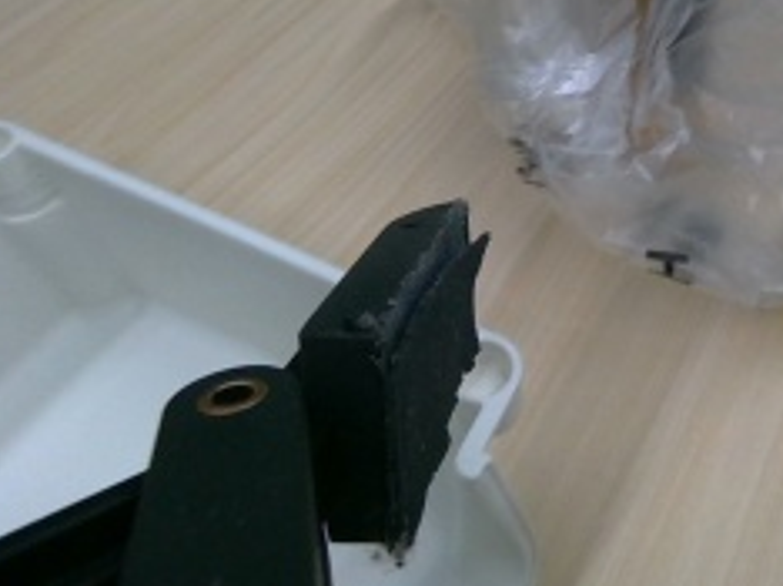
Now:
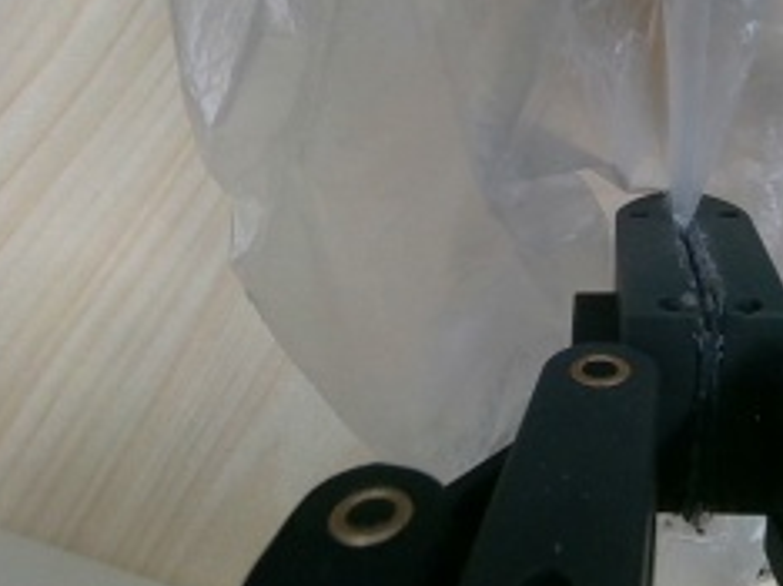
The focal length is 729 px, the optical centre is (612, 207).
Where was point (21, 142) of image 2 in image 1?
[265, 146]
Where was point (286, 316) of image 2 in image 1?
hidden
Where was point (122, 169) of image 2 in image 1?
[319, 166]
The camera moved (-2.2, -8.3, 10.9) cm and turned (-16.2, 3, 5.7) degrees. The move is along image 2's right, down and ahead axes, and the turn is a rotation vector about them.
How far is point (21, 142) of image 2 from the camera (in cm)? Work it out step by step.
Same point in image 1: (265, 146)
Lens distortion: small
Without the rotation = (265, 146) rotated by (16.2, -3, -5.7) degrees = (178, -36)
Disparity in y = -36 - 142 = -178 px
Pixels from centre = -36 - 207 = -243 px
Depth = (focal length * move down - pixels from centre * move ahead) / disparity = (729 * (-8.3) - (-243) * 10.9) / (-178) = (-6050.7 - (-2648.7)) / (-178) = -3402 / (-178) = 19.1 cm
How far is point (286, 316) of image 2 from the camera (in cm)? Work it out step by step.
Same point in image 1: hidden, so can't triangulate
Depth ≈ 18.2 cm
